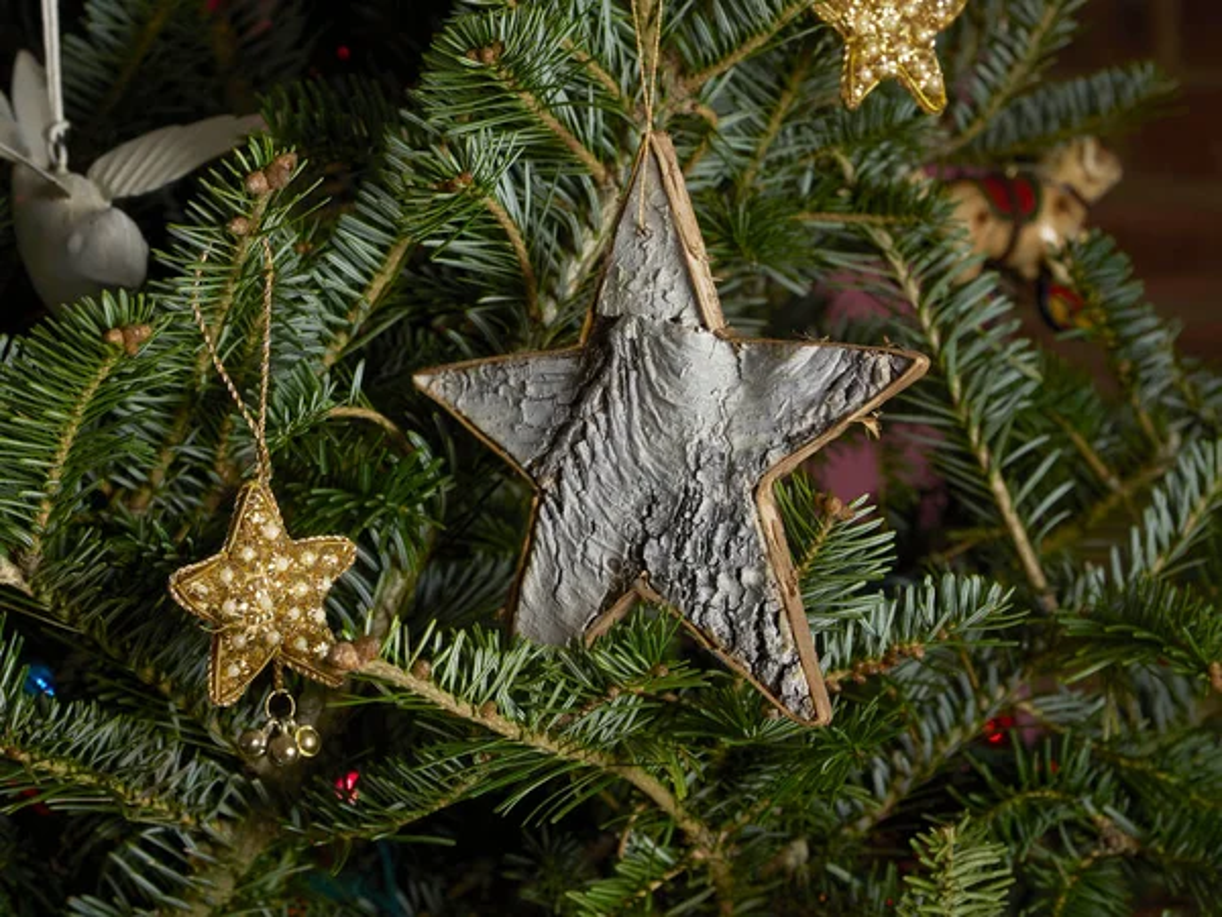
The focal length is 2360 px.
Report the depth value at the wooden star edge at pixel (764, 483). Close to 53.0 centimetres.
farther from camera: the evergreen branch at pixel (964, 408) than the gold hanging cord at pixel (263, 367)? yes
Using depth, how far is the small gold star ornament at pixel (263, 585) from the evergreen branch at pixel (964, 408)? That's roughly 20.4 centimetres.
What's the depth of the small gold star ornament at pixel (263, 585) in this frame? I'd say 51.7 centimetres.
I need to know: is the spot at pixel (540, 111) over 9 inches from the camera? yes
